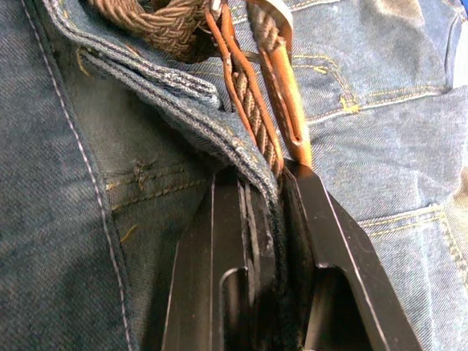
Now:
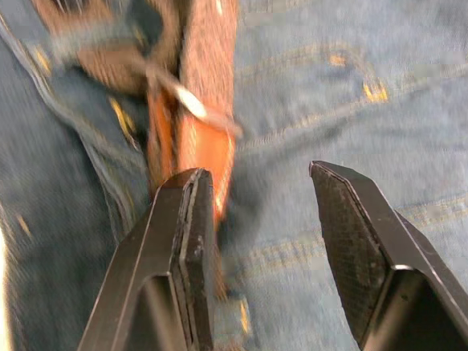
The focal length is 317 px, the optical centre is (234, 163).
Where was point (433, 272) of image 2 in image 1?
on the gripper
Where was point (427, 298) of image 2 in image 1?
on the gripper
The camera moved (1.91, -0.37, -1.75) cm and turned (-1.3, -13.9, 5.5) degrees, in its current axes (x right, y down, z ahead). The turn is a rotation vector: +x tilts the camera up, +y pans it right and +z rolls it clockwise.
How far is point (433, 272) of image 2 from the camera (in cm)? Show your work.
Same point in image 1: it moves with the camera, so can't triangulate
Depth ≈ 5.6 cm
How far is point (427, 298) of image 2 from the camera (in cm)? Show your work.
Same point in image 1: it moves with the camera, so can't triangulate
Depth ≈ 5.6 cm
